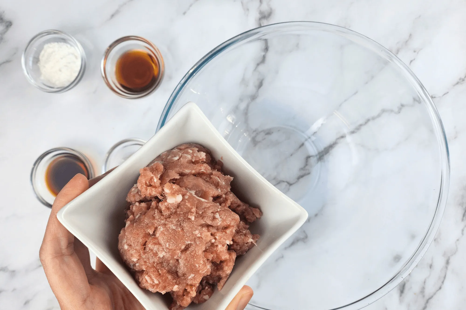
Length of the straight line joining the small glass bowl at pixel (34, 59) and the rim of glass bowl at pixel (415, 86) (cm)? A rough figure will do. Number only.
36
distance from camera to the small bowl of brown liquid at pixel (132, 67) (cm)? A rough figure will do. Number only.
44
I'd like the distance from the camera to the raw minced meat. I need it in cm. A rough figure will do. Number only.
26
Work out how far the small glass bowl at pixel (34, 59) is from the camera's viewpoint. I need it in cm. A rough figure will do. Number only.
43
